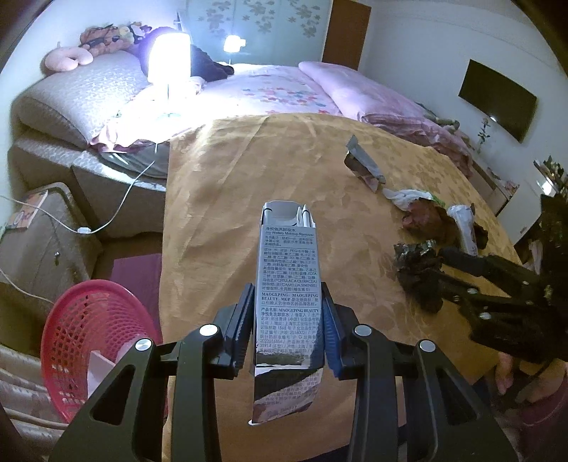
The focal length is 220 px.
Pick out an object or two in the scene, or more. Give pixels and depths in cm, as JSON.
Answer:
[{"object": "tall grey printed cardboard box", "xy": [288, 284], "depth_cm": 10.3}, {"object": "gold-clothed desk", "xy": [231, 199], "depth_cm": 22.2}]

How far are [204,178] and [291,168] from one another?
0.110 metres

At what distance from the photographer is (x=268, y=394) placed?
8.1cm

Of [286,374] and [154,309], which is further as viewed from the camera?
[154,309]

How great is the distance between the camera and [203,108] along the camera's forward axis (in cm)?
77.1

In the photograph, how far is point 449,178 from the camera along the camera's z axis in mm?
366

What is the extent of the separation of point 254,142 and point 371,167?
0.561 feet

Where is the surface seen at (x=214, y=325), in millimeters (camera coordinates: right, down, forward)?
(-27, 35, 78)

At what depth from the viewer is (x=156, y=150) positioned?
2.071 feet

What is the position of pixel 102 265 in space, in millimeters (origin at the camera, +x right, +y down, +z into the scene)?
(-830, 132, 742)

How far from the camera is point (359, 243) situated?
0.211 m

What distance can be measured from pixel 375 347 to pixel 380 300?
12.2 centimetres

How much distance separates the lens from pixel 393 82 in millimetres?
2429

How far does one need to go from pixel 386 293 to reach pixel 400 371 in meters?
0.128

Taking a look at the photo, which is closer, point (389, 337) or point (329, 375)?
point (329, 375)

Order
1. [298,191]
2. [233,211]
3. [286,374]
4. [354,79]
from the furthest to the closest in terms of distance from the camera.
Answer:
[354,79], [298,191], [233,211], [286,374]

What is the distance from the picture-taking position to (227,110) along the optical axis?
75.6 centimetres

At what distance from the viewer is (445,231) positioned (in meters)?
0.208
